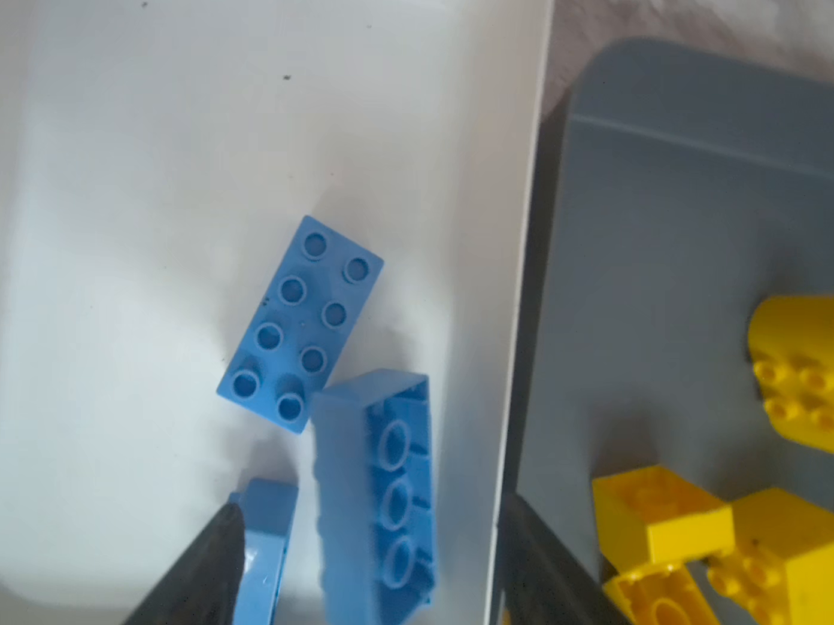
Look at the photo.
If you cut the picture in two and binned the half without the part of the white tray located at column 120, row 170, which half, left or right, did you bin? Right
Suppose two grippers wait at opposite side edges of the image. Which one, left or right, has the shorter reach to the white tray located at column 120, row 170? Left
